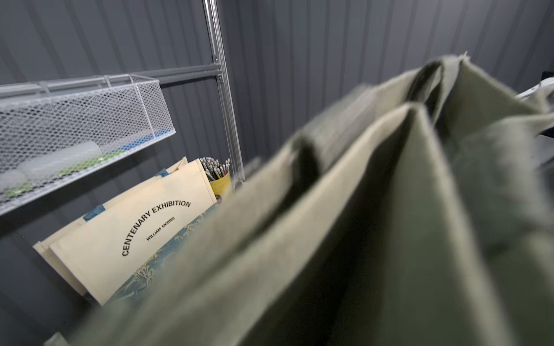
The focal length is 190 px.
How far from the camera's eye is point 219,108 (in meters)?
0.796

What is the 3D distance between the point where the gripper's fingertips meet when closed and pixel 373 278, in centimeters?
4.5

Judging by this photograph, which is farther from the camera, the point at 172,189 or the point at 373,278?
the point at 172,189

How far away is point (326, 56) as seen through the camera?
0.631 m

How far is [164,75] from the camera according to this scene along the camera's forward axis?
52.5cm

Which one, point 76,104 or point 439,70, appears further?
point 76,104

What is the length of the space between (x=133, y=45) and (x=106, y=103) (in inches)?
7.99

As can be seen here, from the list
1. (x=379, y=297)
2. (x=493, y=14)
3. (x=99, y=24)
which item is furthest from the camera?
(x=493, y=14)

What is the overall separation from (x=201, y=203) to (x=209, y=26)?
22.04 inches

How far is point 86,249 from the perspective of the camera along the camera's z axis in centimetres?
37.1

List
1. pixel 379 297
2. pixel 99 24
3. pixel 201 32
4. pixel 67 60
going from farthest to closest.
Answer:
pixel 201 32
pixel 99 24
pixel 67 60
pixel 379 297

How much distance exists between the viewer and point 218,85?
76.6 cm

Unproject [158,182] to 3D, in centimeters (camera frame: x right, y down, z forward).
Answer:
(-30.7, 2.3, 50.3)

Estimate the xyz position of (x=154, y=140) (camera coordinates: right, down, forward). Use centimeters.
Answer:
(-25.4, -6.3, 40.2)

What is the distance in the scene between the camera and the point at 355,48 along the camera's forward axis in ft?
1.960

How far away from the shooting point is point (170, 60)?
1.794 feet

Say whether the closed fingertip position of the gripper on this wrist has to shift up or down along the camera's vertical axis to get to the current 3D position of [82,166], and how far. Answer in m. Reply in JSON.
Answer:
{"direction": "up", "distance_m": 0.060}

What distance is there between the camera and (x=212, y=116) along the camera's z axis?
75.7cm

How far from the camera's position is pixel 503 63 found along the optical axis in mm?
512

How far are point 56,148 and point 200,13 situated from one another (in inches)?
22.64

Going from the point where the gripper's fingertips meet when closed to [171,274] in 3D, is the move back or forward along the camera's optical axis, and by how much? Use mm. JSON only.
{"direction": "back", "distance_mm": 48}

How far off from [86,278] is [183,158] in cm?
32.9

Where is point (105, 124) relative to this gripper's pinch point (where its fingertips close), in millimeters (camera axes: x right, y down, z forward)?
(-300, -130, 242)

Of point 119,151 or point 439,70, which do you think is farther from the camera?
point 119,151

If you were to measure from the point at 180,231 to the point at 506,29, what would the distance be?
0.984 m

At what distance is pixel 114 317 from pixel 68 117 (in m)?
0.371

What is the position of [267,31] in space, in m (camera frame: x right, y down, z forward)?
(-0.034, -0.444, 0.651)
